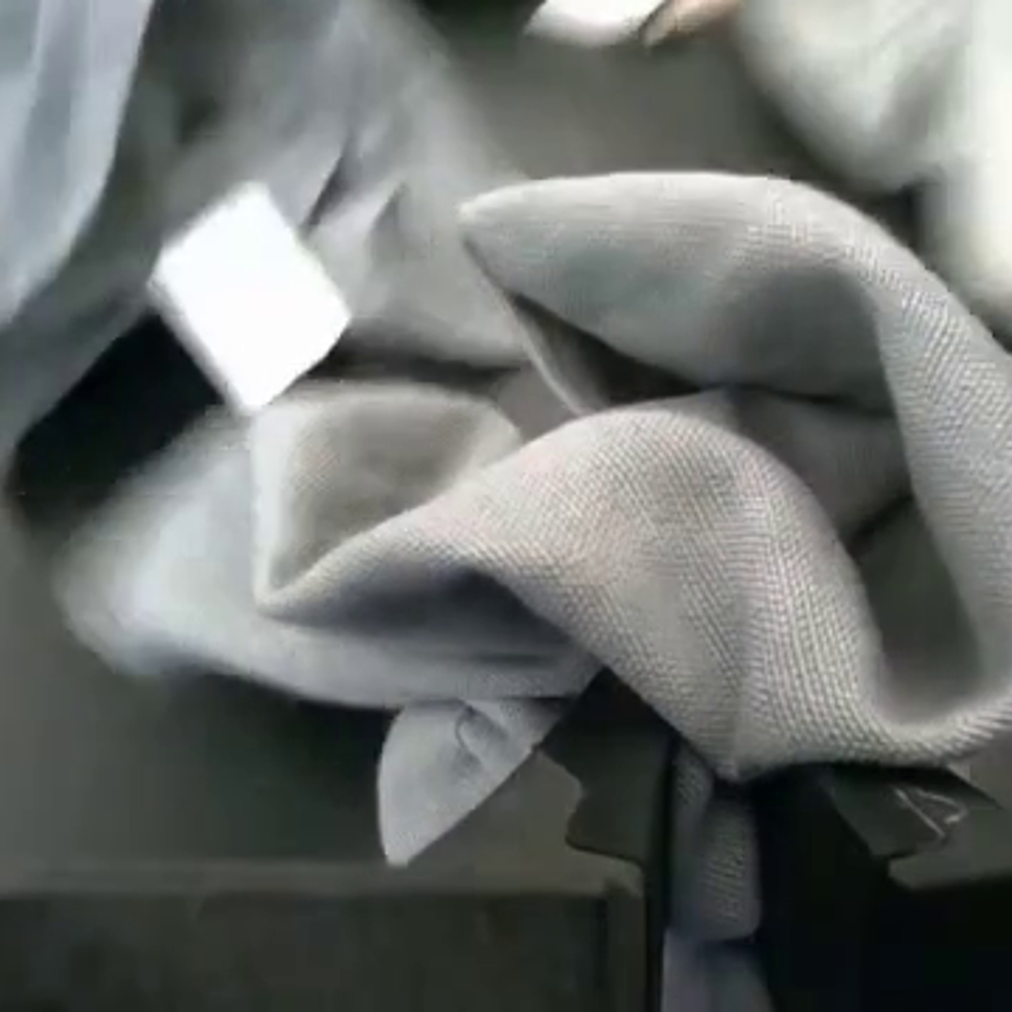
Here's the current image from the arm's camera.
<question>What's the grasp width for the white tag @ column 251, row 305 in cm? Just the number.</question>
<answer>4.0</answer>
<question>Find the real distance, not the image one, between the white tag @ column 251, row 305 and the cloth @ column 52, row 125. Use cm. Just the number.</question>
<answer>7.1</answer>
<question>Looking at this photo, what's the depth of the white tag @ column 251, row 305 in cm? Just the number.</question>
<answer>24.1</answer>
